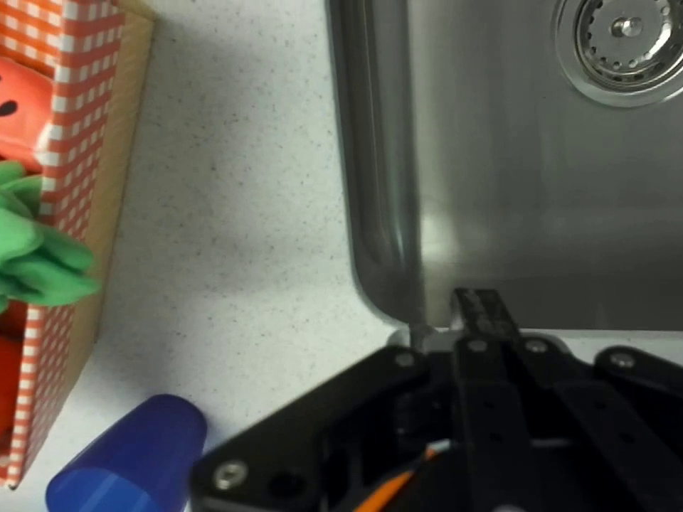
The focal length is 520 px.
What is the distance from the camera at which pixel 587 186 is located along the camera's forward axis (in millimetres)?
401

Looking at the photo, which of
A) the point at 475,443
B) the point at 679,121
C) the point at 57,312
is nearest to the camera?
the point at 475,443

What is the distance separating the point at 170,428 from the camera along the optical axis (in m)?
0.344

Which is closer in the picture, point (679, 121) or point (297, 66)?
point (297, 66)

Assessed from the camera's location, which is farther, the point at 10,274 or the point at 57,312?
the point at 57,312

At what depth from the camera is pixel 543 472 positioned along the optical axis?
85 mm

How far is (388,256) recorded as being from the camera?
1.358 ft

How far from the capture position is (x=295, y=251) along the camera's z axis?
306 millimetres

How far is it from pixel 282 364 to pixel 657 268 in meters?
0.299

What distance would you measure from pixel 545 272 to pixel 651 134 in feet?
0.429

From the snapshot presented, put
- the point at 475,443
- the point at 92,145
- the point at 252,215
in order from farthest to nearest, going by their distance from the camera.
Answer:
1. the point at 252,215
2. the point at 92,145
3. the point at 475,443

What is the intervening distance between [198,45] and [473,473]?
0.254 metres

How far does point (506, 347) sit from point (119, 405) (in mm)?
339

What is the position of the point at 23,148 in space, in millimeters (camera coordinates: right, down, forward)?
(-140, -48, 242)

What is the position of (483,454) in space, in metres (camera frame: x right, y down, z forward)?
(0.023, 0.032, 0.082)

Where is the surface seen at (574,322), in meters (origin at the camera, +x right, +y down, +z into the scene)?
(0.149, 0.043, 0.324)

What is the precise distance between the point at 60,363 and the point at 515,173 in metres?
0.334

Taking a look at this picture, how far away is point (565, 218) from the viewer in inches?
16.12

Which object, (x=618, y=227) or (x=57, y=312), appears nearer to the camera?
(x=57, y=312)

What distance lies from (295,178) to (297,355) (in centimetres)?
11.7

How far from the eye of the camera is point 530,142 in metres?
0.398

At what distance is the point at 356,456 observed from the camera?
10.8 centimetres

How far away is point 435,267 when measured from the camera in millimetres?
427
